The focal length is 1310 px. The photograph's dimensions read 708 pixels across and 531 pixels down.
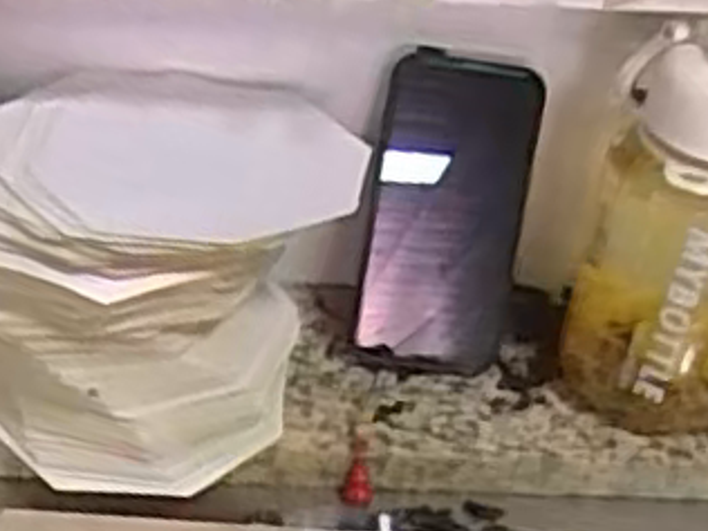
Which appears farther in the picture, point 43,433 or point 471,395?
point 471,395

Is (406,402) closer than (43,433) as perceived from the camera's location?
No

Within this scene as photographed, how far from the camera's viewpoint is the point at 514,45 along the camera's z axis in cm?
61.5

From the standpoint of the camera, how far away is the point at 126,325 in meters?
0.530

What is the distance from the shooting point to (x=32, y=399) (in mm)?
564

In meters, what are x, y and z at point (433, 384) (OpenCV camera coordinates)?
(0.039, 0.059, 0.646)

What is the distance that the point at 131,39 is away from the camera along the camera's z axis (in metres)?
0.619

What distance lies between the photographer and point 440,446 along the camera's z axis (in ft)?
2.011

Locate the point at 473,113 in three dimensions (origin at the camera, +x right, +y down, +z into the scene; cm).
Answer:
(6.1, -7.8, 69.3)

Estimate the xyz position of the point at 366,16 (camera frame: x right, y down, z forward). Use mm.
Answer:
(5, -110, 599)

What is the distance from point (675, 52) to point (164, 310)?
246mm

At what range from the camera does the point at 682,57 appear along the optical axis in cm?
58.2

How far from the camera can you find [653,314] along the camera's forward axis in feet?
2.005

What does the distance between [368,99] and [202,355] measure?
0.186 metres

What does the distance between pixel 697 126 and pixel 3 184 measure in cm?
29.1

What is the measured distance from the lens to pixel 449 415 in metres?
0.629

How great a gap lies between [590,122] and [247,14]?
0.596 feet

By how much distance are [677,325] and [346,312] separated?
18.0 cm

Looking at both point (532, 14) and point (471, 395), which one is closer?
point (532, 14)

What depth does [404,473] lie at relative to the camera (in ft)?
1.997

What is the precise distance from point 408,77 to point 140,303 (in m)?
0.212
